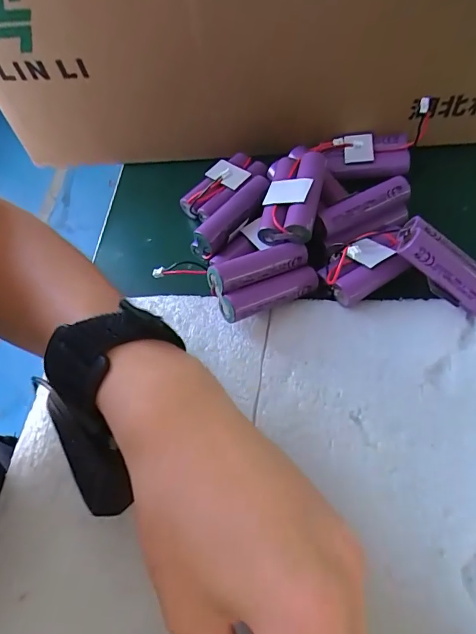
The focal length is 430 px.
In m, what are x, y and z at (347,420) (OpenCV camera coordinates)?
(0.059, 0.056, 0.236)

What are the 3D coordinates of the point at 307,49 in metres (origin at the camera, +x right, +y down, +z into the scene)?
(0.039, -0.149, 0.240)

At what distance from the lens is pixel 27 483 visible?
0.237 m

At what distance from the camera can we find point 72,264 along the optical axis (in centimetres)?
24.6

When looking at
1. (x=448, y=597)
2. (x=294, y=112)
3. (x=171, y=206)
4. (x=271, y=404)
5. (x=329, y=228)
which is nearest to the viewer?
(x=448, y=597)

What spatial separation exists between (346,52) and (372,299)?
0.152 meters

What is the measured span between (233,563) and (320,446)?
0.339 ft

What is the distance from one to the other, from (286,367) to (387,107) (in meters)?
0.264

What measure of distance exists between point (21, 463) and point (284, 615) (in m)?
0.180

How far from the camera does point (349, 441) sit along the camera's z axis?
9.01 inches

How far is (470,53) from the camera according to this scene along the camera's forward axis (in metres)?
0.360

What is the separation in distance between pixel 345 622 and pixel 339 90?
0.327m

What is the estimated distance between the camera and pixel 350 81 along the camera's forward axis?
1.027 feet

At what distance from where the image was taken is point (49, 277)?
238 millimetres

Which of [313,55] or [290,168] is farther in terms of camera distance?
[290,168]

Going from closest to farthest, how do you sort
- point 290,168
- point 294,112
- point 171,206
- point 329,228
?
point 329,228 → point 290,168 → point 294,112 → point 171,206

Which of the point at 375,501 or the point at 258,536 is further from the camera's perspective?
the point at 375,501

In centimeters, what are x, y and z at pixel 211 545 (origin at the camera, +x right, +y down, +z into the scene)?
(-0.8, 7.3, 13.8)

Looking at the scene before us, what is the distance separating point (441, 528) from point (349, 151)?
24.5cm

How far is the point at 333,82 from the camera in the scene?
0.306 metres

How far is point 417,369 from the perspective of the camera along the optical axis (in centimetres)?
24.1

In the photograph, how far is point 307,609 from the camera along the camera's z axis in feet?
0.408

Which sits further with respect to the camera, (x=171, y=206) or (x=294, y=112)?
(x=171, y=206)
